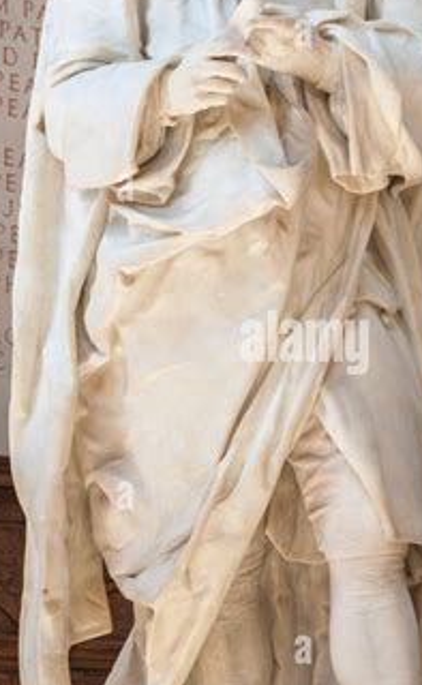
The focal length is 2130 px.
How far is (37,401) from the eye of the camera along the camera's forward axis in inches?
132

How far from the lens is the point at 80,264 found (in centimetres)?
331

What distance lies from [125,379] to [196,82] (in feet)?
1.61

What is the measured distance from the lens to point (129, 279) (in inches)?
127

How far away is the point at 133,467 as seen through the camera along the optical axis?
129 inches

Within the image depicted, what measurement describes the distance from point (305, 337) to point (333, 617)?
417 mm

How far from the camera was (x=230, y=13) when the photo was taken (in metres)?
3.36

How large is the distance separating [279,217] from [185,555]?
20.4 inches

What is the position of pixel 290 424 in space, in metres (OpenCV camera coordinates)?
(0.12, 0.12, 3.10)

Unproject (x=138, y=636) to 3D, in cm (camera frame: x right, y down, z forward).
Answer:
(-12, 47, 338)

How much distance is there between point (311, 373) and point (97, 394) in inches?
15.4

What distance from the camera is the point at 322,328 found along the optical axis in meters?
3.15

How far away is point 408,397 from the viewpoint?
3190 mm

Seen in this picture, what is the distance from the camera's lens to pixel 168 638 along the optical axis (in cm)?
321

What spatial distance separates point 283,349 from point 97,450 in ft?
1.24

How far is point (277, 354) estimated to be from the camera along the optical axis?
3134mm

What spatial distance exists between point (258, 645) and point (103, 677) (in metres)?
2.29

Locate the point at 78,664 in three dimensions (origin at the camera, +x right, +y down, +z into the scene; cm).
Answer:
(-34, 84, 553)
